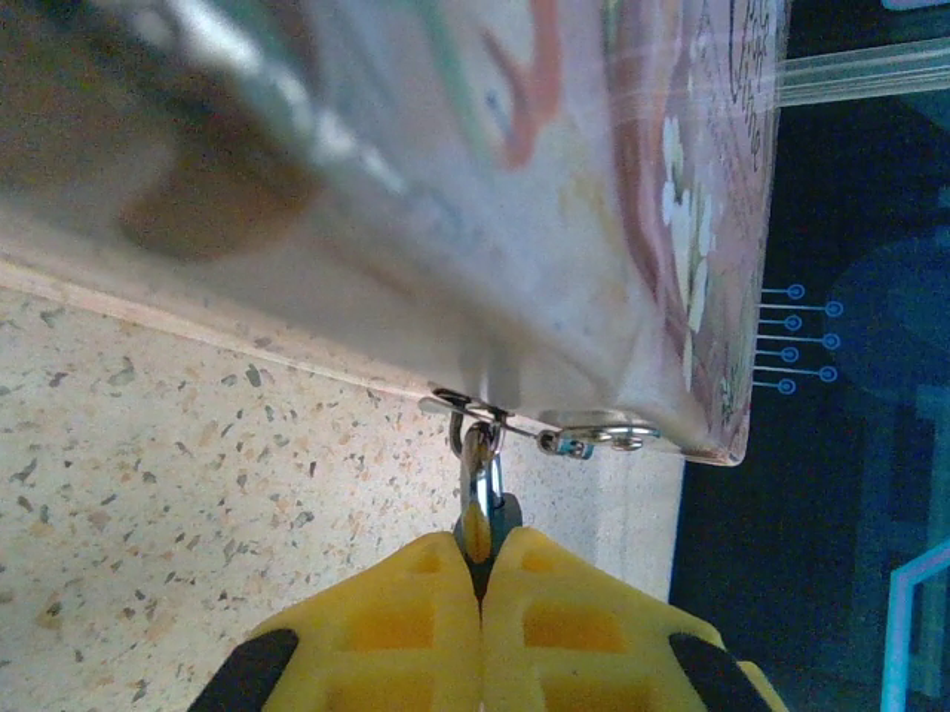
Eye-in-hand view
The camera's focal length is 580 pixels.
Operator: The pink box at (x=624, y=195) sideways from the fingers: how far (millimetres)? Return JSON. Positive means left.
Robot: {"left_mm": -20}
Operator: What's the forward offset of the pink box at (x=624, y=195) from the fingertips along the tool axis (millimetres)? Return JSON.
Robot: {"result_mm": 16}
